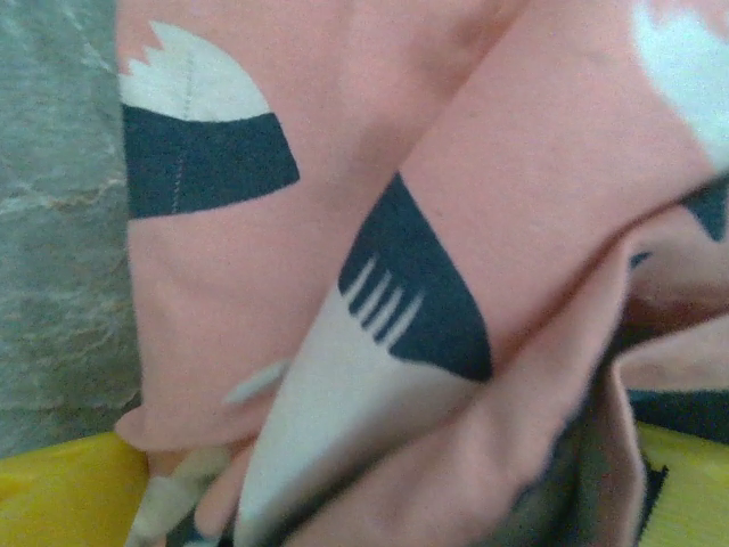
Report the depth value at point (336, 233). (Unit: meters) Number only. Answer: 0.077
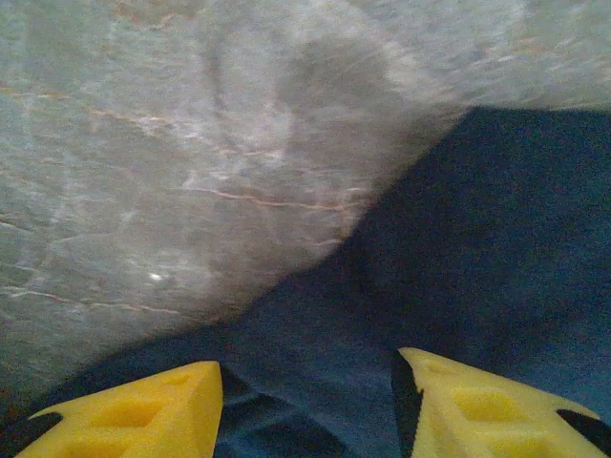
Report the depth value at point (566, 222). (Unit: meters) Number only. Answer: 0.096
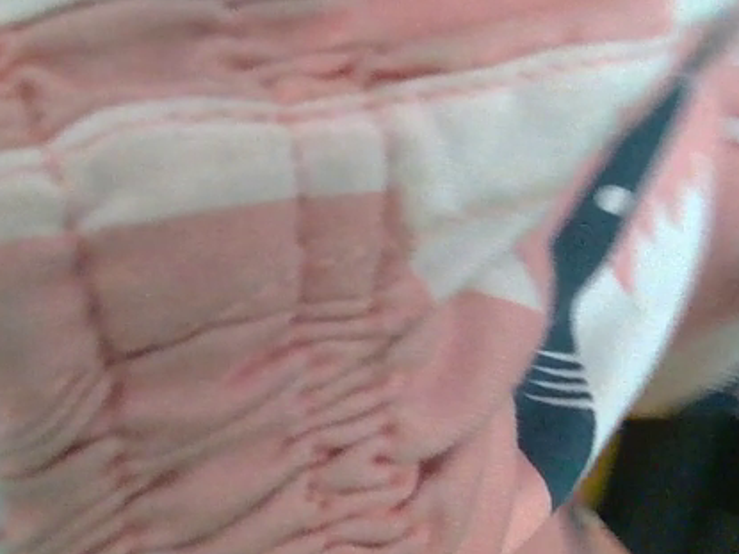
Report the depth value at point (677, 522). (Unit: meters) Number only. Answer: 0.223
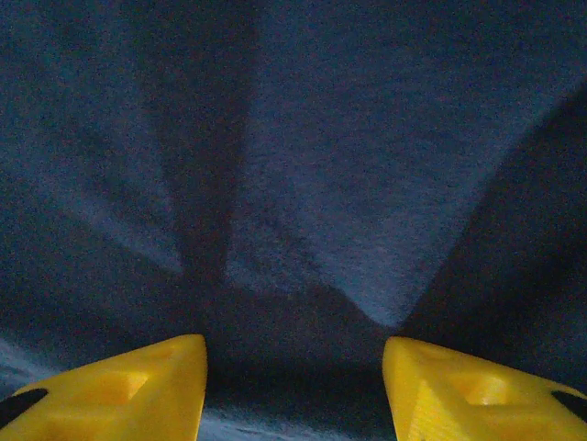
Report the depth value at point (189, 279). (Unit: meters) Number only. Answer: 0.091
